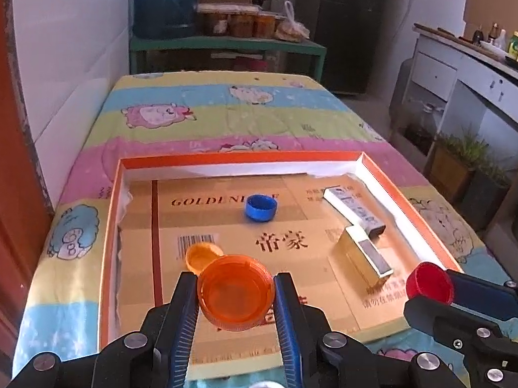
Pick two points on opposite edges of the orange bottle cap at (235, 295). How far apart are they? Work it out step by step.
Physical size: about 3.0 cm
Opposite edges: (235, 255), (235, 331)
Apparent size = 331 - 255 = 76 px
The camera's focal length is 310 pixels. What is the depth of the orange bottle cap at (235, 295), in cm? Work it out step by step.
Distance = focal length * physical size / apparent size = 310 * 3.0 / 76 = 12.2 cm
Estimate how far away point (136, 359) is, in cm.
7.0
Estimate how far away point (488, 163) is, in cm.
110.5
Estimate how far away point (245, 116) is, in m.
0.51
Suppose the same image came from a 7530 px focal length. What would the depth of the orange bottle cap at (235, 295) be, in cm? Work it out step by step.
Distance = focal length * physical size / apparent size = 7530 * 3.0 / 76 = 297.2 cm
